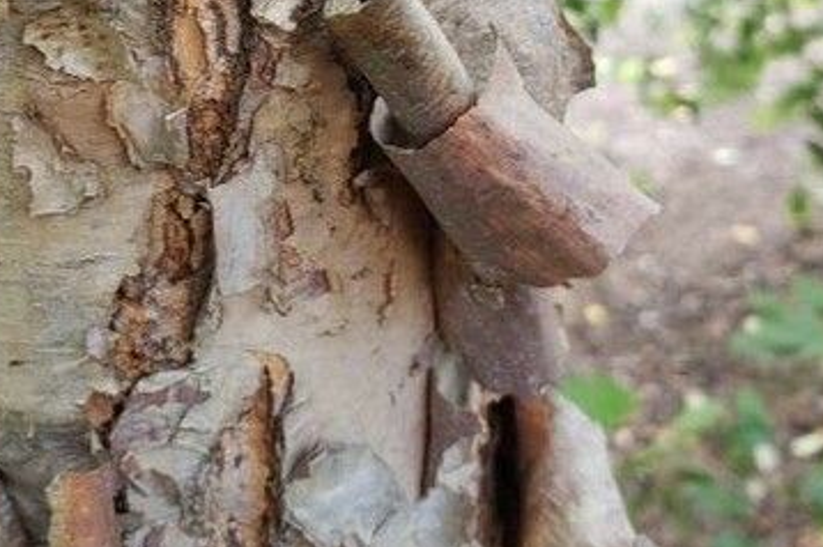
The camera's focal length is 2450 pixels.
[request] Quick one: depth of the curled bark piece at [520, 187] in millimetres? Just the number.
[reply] 607
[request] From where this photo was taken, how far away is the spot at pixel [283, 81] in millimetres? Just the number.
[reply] 596
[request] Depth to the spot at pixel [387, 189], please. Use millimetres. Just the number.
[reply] 625
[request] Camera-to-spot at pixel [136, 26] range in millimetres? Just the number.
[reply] 583
